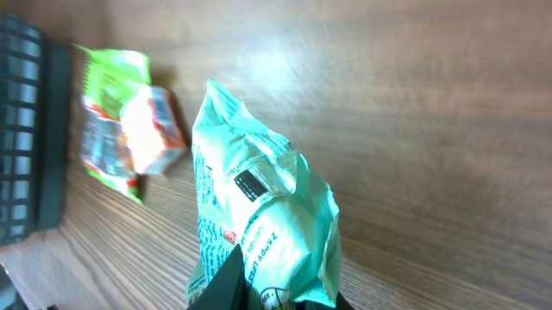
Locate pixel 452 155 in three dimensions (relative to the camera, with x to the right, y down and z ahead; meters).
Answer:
(0.093, 0.000, 0.145)

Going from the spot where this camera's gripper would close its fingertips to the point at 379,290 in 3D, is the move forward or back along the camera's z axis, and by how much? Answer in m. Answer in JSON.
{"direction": "forward", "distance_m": 0.066}

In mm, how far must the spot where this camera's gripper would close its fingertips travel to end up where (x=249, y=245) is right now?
29

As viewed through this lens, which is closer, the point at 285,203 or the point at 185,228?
the point at 285,203

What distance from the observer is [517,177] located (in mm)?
129

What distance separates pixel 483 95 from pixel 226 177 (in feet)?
0.448

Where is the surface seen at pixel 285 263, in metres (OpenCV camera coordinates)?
(0.003, 0.024, 0.062)

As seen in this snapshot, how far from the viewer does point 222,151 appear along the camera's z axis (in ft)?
0.285

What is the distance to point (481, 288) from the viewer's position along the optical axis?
0.134 m

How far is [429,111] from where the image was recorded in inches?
5.99

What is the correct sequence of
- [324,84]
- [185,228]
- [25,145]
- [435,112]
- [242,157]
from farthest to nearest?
[25,145], [185,228], [324,84], [435,112], [242,157]

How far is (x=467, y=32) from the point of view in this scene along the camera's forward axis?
0.473ft

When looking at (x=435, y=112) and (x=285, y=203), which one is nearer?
(x=285, y=203)

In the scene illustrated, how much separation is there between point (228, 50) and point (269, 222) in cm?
21.4

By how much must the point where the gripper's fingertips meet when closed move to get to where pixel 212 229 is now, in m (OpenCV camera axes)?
(-0.021, -0.009, 0.002)

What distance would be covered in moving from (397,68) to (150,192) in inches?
10.43

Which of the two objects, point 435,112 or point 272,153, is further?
point 435,112

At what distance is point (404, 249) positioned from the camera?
0.509ft

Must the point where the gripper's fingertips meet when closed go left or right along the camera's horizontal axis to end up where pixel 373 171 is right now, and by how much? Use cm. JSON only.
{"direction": "right", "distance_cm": 6.1}

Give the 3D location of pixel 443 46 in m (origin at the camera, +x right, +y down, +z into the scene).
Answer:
(0.092, -0.059, 0.150)

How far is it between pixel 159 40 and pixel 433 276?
0.329 metres

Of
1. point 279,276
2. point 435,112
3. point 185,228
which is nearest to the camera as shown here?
point 279,276

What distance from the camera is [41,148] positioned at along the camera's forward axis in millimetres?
430

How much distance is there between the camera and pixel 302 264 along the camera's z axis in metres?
0.061

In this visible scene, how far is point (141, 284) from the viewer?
30.5 centimetres

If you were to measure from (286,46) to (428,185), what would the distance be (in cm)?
13.7

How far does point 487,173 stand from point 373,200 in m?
0.057
